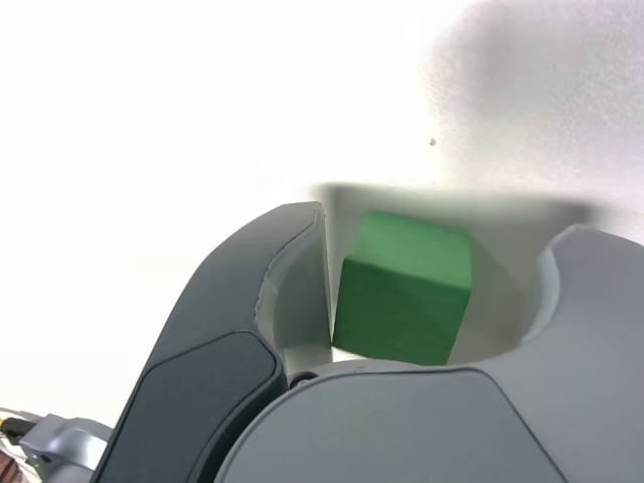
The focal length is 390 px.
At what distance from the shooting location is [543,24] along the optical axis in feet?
0.37

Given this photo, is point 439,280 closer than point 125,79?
Yes

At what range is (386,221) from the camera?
0.15 m

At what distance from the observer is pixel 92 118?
0.18m

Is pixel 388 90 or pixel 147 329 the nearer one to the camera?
pixel 388 90

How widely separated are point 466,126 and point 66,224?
21.5 cm

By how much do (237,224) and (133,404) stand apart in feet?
0.40

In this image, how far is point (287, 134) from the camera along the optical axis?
0.506 feet

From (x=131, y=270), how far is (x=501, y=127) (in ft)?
0.65

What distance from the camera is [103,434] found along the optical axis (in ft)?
1.04

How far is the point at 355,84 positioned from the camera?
13.8 centimetres

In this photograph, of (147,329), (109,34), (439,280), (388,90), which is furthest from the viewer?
(147,329)

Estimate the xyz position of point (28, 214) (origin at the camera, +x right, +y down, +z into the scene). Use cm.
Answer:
(-17.0, -1.6, 22.8)

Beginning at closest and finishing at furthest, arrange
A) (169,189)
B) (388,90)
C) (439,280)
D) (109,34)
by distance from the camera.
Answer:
(439,280)
(388,90)
(109,34)
(169,189)

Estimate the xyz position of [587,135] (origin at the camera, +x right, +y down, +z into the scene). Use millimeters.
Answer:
(85, -34, 123)

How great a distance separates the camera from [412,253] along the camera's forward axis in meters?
0.13

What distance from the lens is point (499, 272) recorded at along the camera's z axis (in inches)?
6.02

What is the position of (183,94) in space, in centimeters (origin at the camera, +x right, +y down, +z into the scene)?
(-5.5, -6.1, 16.0)

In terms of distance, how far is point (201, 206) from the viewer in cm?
18.4

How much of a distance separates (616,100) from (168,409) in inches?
5.65

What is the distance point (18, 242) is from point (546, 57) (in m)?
0.29

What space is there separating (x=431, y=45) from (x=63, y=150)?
0.18m

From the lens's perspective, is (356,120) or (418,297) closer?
(418,297)
